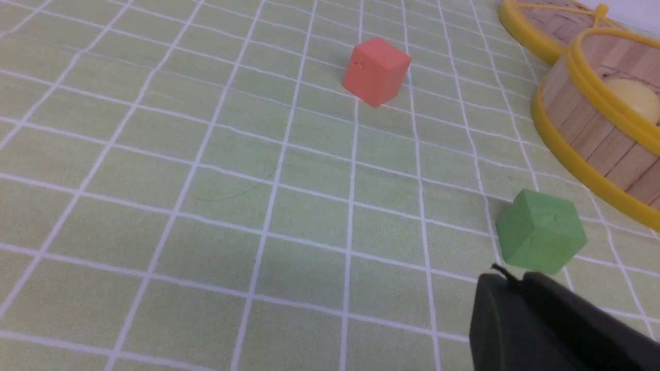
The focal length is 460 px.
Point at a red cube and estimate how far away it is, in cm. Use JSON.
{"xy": [379, 65], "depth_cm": 35.2}
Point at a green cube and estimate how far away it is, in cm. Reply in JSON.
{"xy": [542, 235], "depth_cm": 27.4}
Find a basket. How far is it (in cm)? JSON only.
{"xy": [601, 139], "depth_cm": 36.2}
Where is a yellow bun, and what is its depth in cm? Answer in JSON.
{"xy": [633, 93], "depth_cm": 37.4}
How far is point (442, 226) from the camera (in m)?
0.298
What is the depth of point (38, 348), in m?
0.186
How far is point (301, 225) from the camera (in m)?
0.267
